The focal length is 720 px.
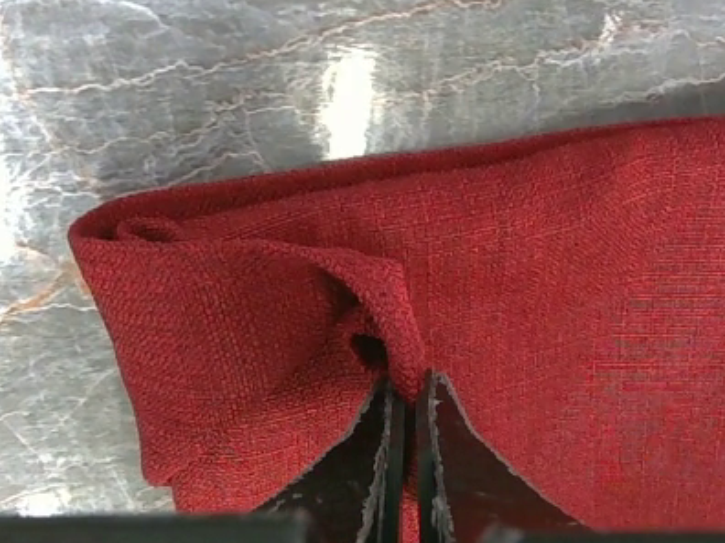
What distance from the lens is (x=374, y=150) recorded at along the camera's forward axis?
161 millimetres

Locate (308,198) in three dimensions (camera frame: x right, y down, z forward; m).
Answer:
(-0.011, -0.015, 0.154)

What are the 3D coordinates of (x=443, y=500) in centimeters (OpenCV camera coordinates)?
(1.0, 2.7, 8.4)

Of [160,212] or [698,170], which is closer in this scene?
[160,212]

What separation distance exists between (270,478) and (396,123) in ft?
0.28

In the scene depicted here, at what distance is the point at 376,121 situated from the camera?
158 millimetres

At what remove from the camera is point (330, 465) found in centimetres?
9.8

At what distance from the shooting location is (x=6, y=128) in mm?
142

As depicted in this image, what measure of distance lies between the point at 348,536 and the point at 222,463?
0.318ft

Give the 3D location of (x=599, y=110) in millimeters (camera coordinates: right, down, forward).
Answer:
(57, -38, 169)

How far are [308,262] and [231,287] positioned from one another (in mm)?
16

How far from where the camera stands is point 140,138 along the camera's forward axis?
0.487ft

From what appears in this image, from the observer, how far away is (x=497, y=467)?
96mm

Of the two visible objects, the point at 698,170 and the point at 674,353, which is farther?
the point at 674,353

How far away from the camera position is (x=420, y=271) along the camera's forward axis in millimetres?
163

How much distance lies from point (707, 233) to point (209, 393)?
0.420 feet

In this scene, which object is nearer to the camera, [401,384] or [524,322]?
[401,384]

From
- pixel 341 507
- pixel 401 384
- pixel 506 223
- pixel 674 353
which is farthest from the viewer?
pixel 674 353

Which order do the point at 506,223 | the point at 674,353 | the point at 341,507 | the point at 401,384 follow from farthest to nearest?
1. the point at 674,353
2. the point at 506,223
3. the point at 401,384
4. the point at 341,507

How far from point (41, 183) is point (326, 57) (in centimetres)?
6.2

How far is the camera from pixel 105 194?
15.2cm

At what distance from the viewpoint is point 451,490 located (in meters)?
0.09

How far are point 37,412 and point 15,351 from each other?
17 mm
